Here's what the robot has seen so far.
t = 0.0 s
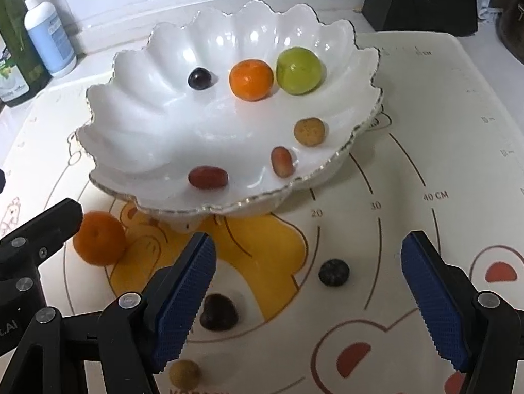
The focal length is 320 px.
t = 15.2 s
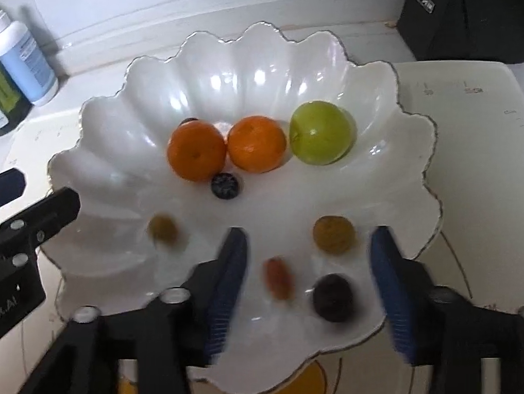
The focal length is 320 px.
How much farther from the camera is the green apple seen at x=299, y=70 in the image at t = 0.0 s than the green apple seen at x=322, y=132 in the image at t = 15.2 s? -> 8.1 centimeters.
